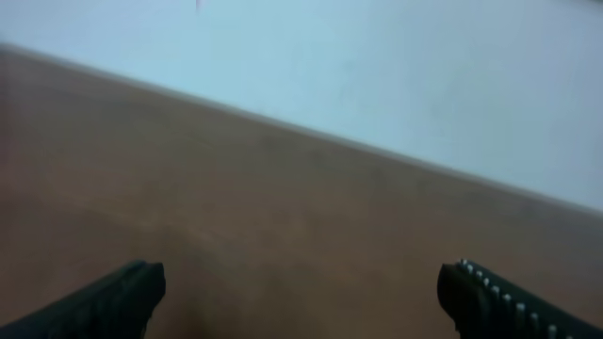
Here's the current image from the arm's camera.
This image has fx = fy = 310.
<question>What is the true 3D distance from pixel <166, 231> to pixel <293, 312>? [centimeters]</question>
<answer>15.1 cm</answer>
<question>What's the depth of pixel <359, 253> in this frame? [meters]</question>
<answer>0.368 m</answer>
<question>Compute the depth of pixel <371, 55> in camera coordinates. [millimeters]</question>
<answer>547 mm</answer>
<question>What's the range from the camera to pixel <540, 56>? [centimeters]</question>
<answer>54.6 cm</answer>
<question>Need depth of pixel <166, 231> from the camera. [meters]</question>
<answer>0.310 m</answer>
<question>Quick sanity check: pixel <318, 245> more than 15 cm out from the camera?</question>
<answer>yes</answer>
